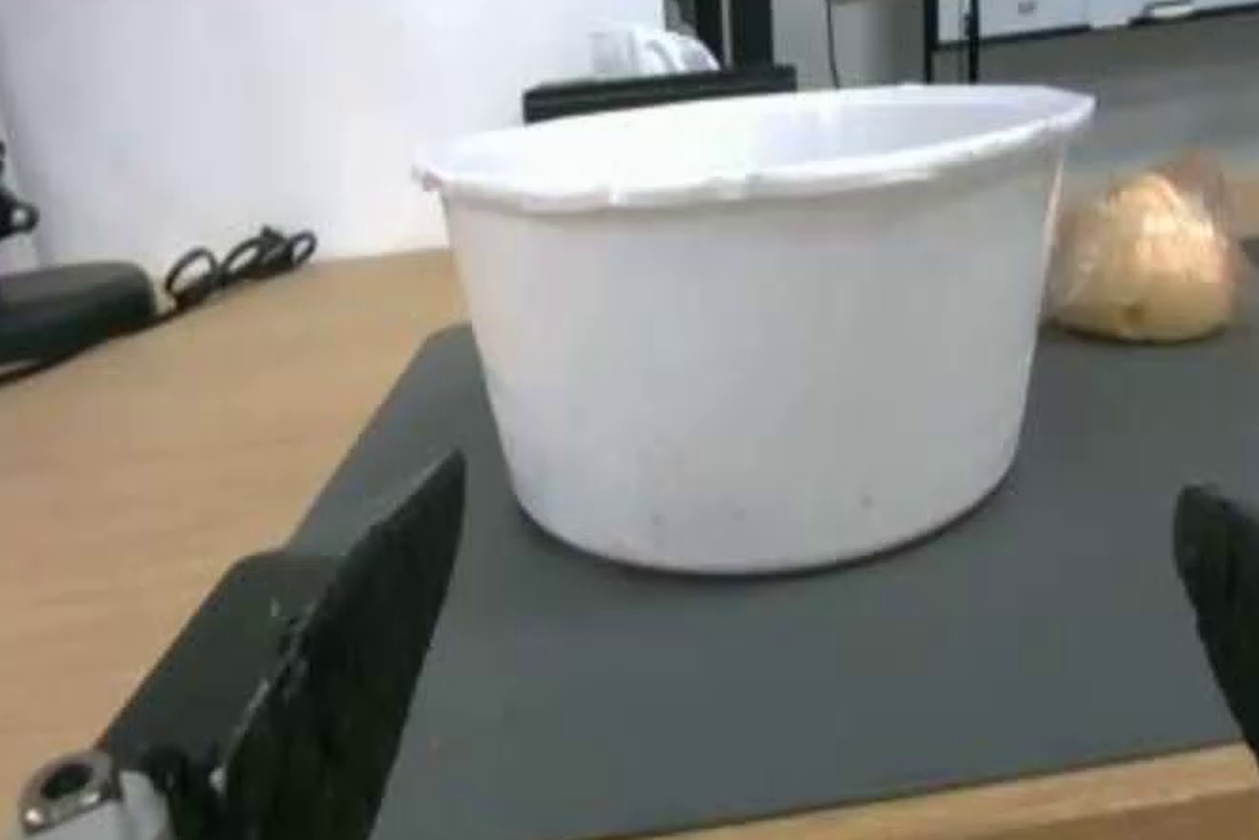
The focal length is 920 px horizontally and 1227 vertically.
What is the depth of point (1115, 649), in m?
0.241
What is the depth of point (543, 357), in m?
0.262
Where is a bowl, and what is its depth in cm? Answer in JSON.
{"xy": [759, 317], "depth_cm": 24.1}
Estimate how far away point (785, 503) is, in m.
0.266
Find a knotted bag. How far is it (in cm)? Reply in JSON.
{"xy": [1148, 256], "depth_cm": 41.6}
